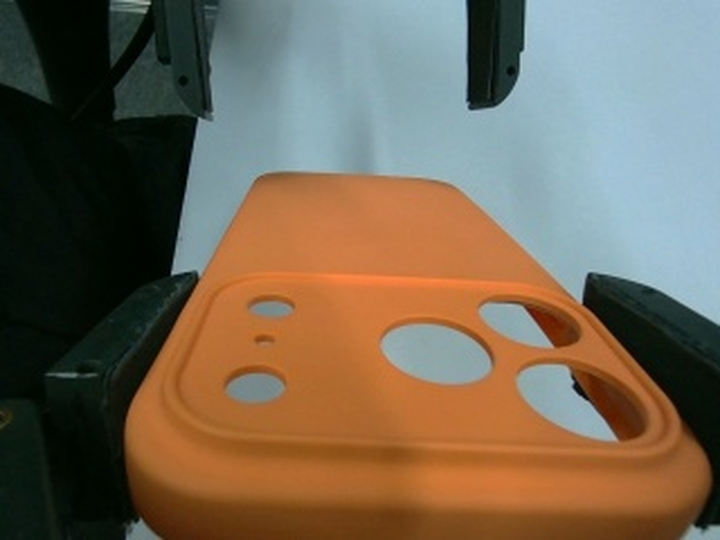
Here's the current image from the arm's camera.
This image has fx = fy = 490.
From where this photo was taken, how far away is point (385, 97)? I need it in centimeters. Answer in JSON.
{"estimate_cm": 30.5}
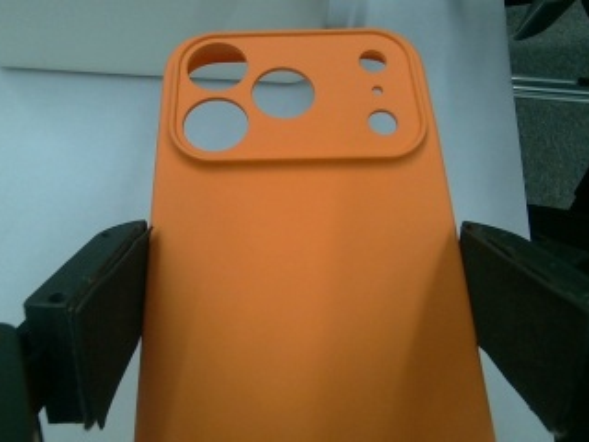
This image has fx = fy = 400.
From where this photo was taken, how far away is point (578, 69)? I need it in centimeters. Answer in JSON.
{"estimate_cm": 122.4}
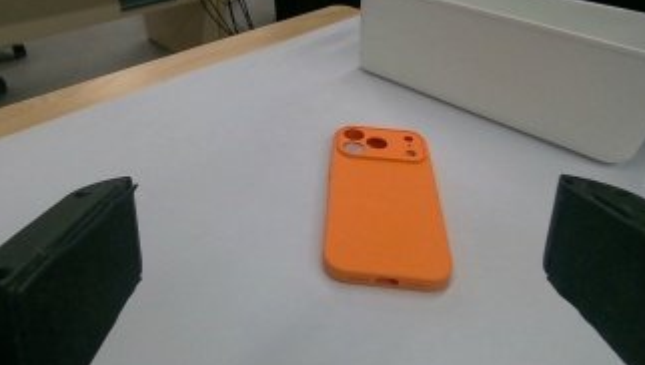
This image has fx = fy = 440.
From where this photo was taken, how far away is point (457, 187)? I need it in centimeters. Answer in JSON.
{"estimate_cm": 32.6}
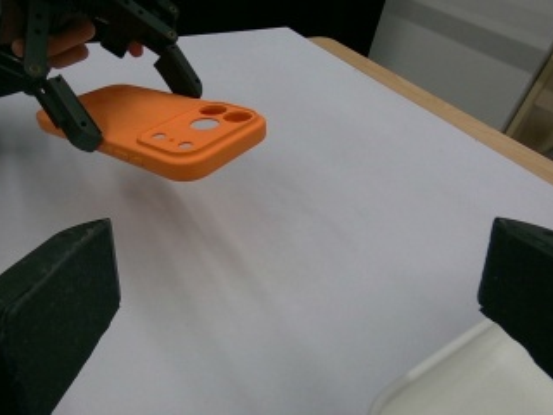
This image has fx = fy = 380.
From where this photo was taken, how far away is point (483, 197)? I need it in centimeters. Answer in JSON.
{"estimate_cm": 36.0}
